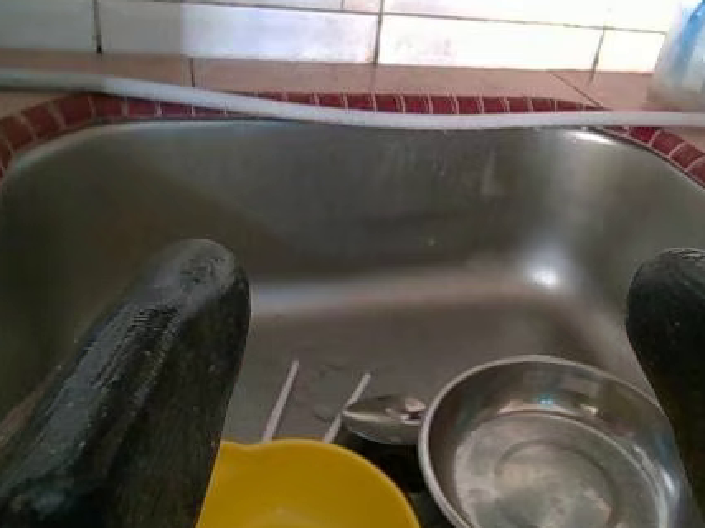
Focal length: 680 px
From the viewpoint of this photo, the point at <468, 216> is 48.5 cm away.
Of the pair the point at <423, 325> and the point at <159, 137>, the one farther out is the point at <423, 325>.
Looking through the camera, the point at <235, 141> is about 40.5 cm away.
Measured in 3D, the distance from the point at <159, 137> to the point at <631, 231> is 32.1 cm.
